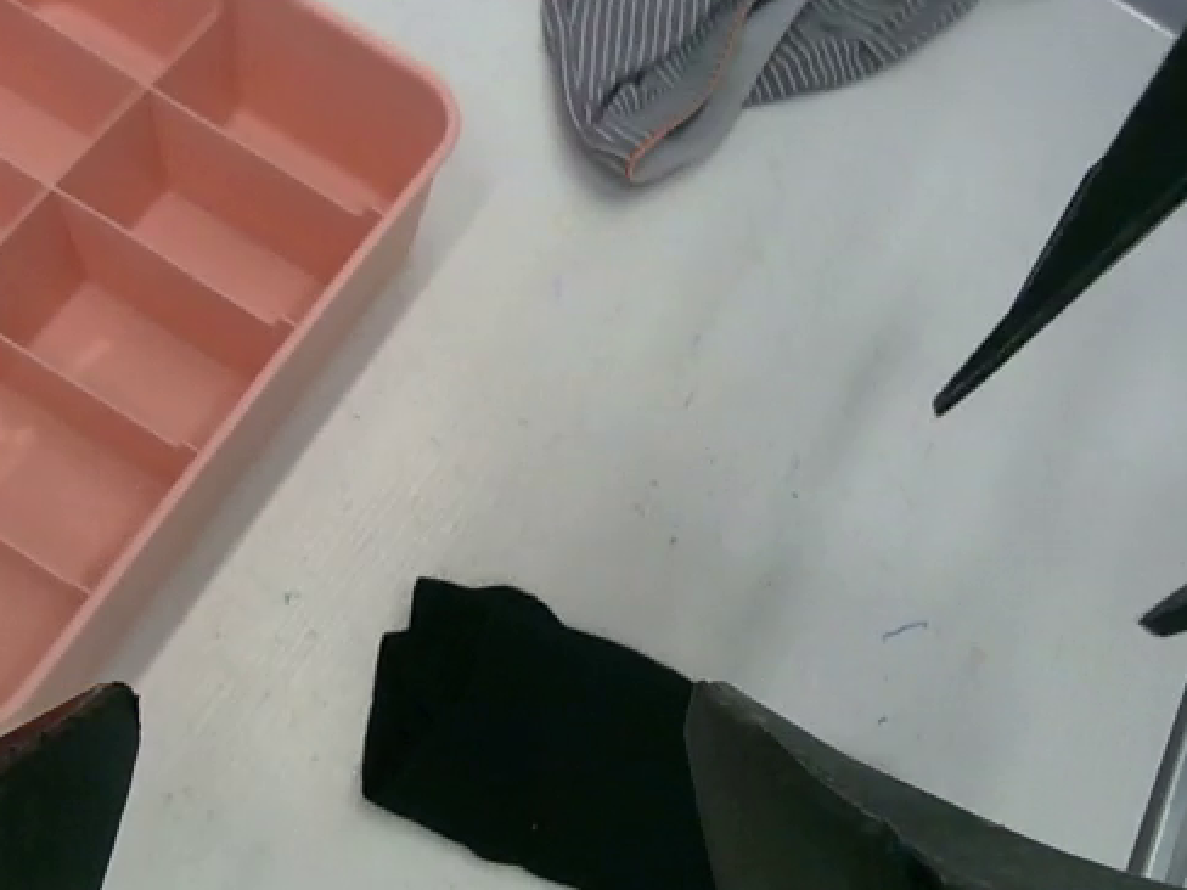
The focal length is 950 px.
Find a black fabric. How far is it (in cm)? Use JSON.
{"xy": [524, 740], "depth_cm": 37.8}
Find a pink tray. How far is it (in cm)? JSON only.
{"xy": [37, 212], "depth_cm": 35.9}
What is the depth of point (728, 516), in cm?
43.2
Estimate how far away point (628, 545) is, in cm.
42.1
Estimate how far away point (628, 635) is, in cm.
40.9
